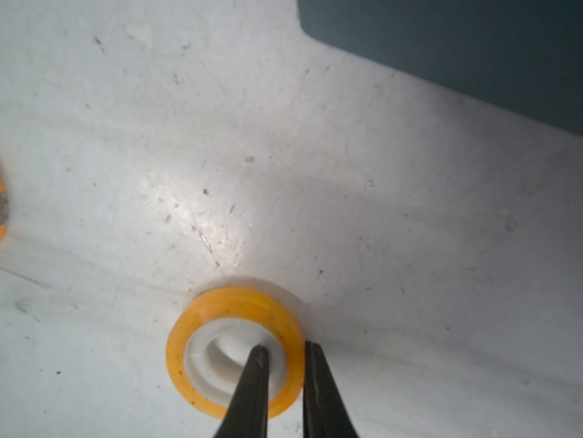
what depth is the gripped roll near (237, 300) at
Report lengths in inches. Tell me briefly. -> Close to 3.4 inches.
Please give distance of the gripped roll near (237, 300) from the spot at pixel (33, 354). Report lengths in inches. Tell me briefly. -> Approximately 4.0 inches.
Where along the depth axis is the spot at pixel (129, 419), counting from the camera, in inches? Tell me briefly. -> Somewhere near 4.5 inches.
